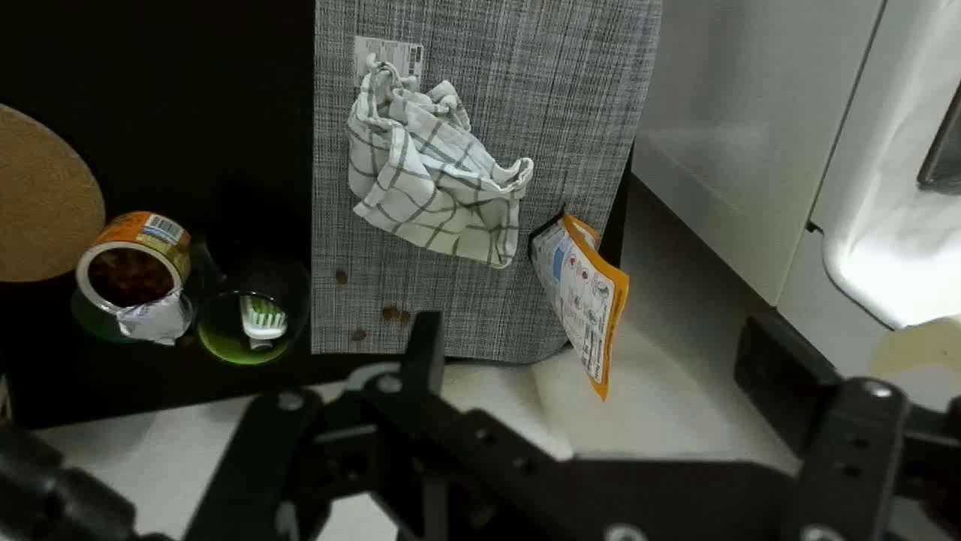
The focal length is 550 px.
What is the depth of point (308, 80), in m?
0.501
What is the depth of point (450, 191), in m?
0.518
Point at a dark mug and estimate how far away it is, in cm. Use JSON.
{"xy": [234, 352], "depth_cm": 53.1}
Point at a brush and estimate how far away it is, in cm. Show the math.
Position in the image: (263, 318)
Opposite edges: (241, 323), (287, 318)
Size in pixels = √((287 - 241)² + (323 - 318)²) = 46 px
Actual size ≈ 4.3 cm
Depth = focal length · actual size / size in pixels = 550 · 4.3 / 46 = 51.4 cm
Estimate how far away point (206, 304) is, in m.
0.489
